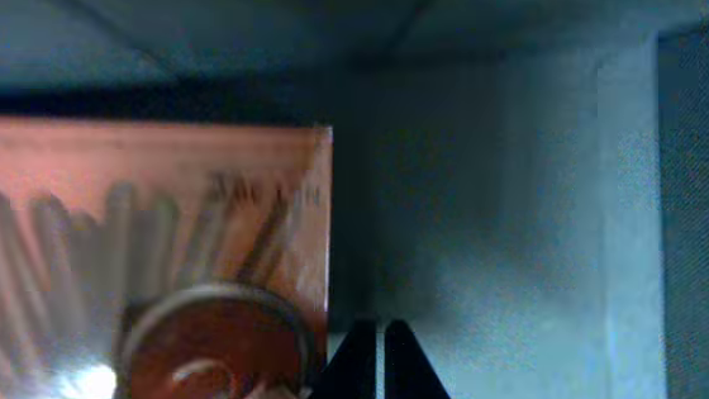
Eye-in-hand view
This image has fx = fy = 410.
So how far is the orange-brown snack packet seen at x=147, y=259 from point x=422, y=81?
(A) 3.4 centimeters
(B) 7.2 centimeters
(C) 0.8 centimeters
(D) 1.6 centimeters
(B) 7.2 centimeters
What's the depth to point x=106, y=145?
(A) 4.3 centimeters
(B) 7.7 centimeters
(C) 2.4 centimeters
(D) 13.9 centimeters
(B) 7.7 centimeters
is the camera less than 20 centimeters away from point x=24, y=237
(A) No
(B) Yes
(B) Yes
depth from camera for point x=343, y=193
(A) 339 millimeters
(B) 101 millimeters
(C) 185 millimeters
(B) 101 millimeters
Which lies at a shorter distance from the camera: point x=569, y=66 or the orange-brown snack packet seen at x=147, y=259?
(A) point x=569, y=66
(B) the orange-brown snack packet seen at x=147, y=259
(B) the orange-brown snack packet seen at x=147, y=259
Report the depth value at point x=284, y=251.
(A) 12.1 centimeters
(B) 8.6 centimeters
(B) 8.6 centimeters
